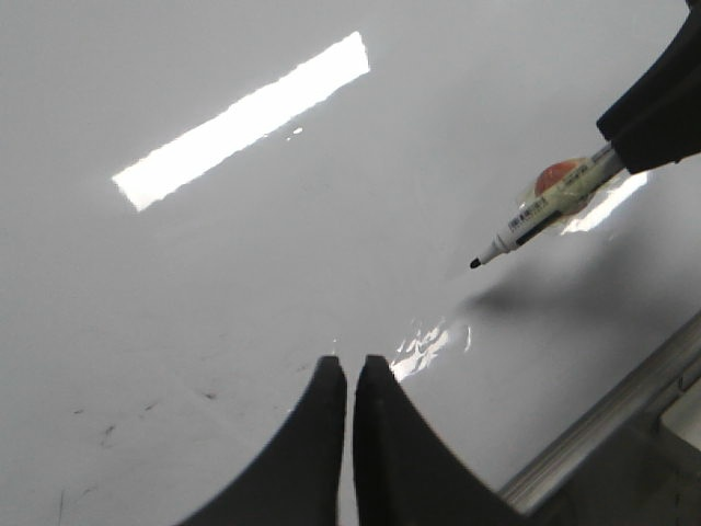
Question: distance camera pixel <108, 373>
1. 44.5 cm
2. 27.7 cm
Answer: 2

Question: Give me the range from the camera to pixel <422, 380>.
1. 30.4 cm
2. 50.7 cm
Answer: 1

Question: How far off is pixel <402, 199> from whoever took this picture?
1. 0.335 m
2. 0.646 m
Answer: 1

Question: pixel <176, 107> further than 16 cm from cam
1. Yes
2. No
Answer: 1

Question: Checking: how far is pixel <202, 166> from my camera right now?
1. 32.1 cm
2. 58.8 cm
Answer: 1

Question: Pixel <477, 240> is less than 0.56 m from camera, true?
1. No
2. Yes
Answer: 2

